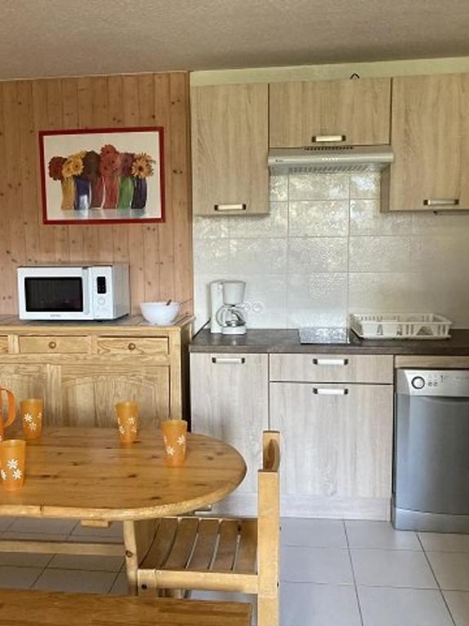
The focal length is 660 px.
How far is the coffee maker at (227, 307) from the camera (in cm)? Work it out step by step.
Endpoints: (227, 279), (227, 334)
Real size ≈ 29.1 cm
Apparent size = 334 - 279 = 55 px
Depth = focal length × real size / apparent size = 660 × 29.1 / 55 = 349.2 cm
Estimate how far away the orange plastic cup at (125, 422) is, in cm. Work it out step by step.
Endpoints: (126, 400), (128, 444)
Real size ≈ 13.5 cm
Apparent size = √((128 - 126)² + (444 - 400)²) = 44 px
Depth = focal length × real size / apparent size = 660 × 13.5 / 44 = 202.5 cm
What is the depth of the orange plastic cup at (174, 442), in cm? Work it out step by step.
Endpoints: (175, 419), (175, 466)
Real size ≈ 13.0 cm
Apparent size = 466 - 419 = 47 px
Depth = focal length × real size / apparent size = 660 × 13.0 / 47 = 182.6 cm
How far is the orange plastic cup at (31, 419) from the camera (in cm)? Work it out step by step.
Endpoints: (31, 398), (31, 440)
Real size ≈ 13.3 cm
Apparent size = 440 - 398 = 42 px
Depth = focal length × real size / apparent size = 660 × 13.3 / 42 = 209.0 cm
